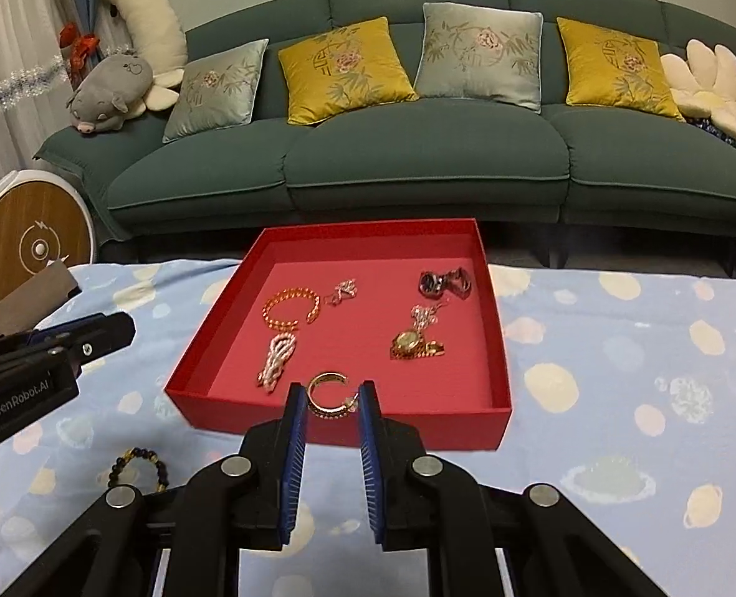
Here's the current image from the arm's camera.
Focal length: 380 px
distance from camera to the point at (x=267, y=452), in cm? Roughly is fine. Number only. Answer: 9
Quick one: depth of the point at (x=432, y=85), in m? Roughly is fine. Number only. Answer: 1.09
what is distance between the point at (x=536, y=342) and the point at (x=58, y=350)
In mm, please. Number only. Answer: 327
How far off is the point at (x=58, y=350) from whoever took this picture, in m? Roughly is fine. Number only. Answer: 0.10
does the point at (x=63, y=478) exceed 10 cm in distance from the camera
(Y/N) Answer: Y
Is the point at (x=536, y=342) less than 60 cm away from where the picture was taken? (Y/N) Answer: Y
